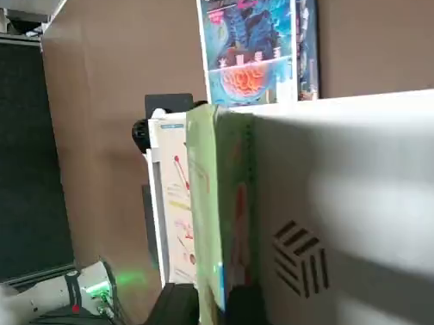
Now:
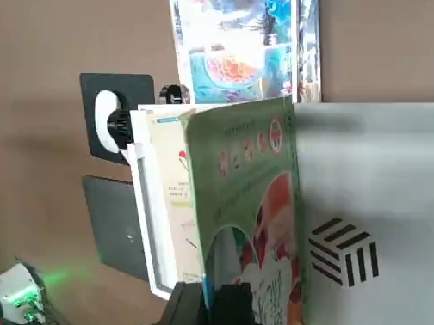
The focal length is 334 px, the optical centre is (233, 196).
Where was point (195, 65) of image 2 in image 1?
[212, 81]
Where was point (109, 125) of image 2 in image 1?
[133, 132]
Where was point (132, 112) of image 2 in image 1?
[149, 120]
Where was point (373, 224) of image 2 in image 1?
[320, 229]
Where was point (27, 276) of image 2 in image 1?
[103, 273]
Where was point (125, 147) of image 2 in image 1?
[145, 152]
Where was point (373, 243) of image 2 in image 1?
[322, 250]
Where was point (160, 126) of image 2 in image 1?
[165, 132]
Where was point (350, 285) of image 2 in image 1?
[306, 295]
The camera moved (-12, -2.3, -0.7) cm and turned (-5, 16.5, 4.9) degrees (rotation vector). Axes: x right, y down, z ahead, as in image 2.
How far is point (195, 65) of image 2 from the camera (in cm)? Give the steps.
Match in image 1: (212, 81)
Lens distortion: small
Corrected for the turn = (212, 81) rotated by (5, -16.5, -4.9) degrees = (96, 45)
Shift in x = 96 - 195 = -99 px
Pixels from centre = 96 - 233 = -137 px
Depth = (focal length × move right - pixels from centre × move ahead) / shift = (334 × (-12) - (-137) × (-0.7)) / (-99) = (-4008 - 95.9) / (-99) = -4103.9 / (-99) = 41.5 cm
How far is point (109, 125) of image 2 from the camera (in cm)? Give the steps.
Match in image 1: (133, 132)
Lens distortion: small
Corrected for the turn = (133, 132) rotated by (5, -16.5, -4.9) degrees = (3, 104)
Shift in x = 3 - 109 = -106 px
Pixels from centre = 3 - 233 = -230 px
Depth = (focal length × move right - pixels from centre × move ahead) / shift = (334 × (-12) - (-230) × (-0.7)) / (-106) = (-4008 - 161) / (-106) = -4169 / (-106) = 39.3 cm
